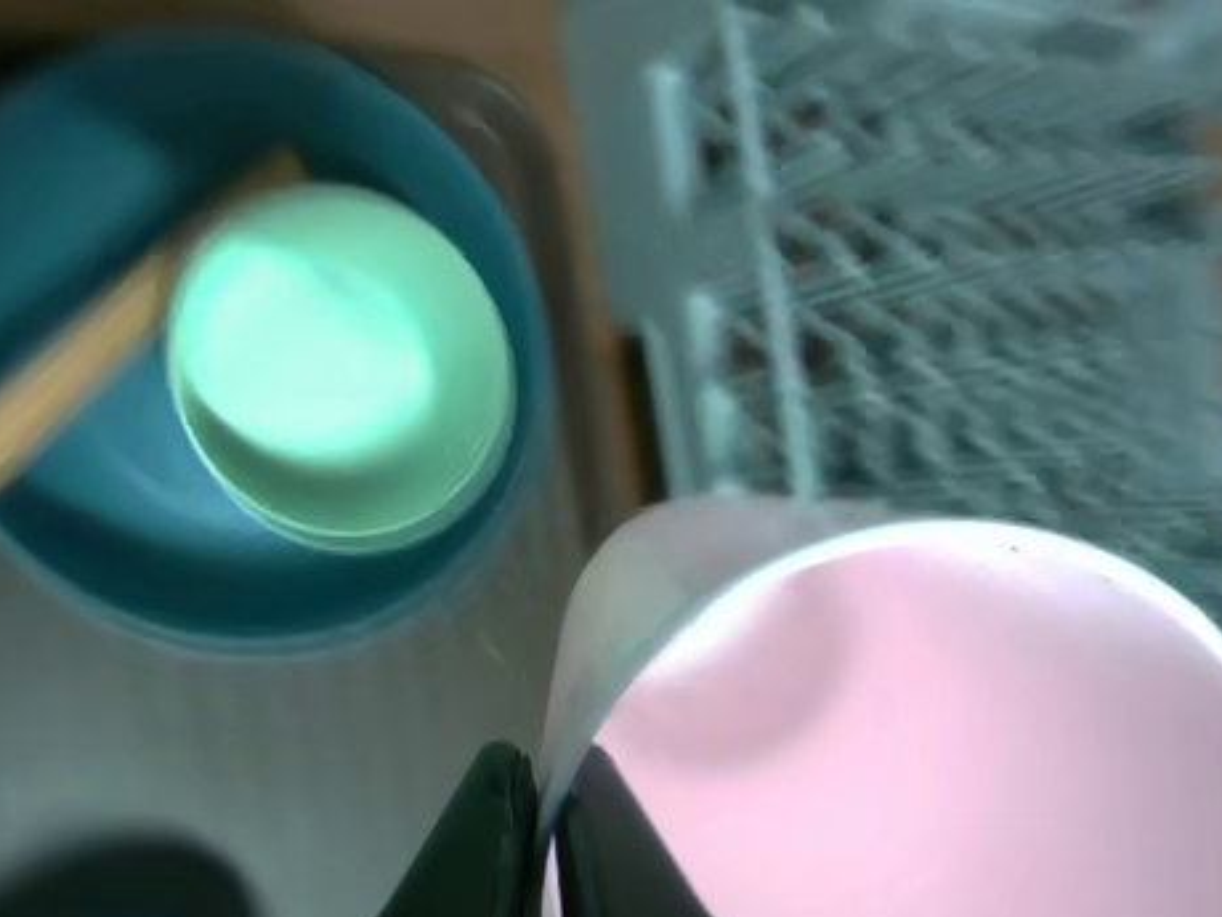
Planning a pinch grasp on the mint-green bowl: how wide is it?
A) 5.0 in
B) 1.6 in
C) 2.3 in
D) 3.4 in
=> A)
